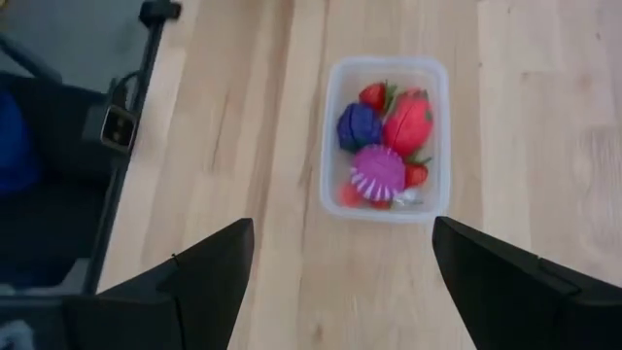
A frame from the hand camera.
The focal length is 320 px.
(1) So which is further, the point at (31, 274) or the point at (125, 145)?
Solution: The point at (31, 274).
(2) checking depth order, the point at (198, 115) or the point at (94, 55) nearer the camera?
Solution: The point at (198, 115).
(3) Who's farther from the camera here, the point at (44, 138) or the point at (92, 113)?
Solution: The point at (44, 138).
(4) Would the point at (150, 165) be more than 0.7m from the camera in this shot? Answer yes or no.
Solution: No.
